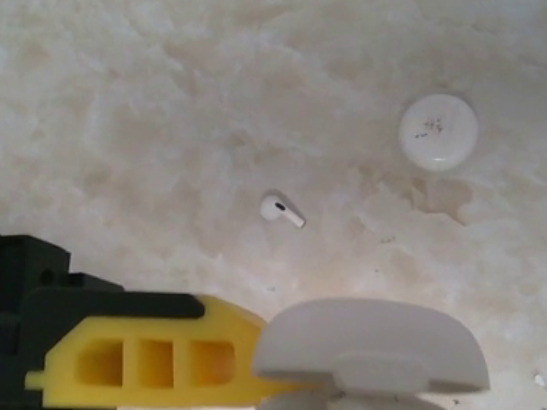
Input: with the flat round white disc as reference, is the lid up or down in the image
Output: Down.
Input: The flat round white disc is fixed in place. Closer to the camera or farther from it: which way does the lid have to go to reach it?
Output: Farther.
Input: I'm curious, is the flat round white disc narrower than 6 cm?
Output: Yes.
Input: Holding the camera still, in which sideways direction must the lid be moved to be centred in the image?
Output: Left.
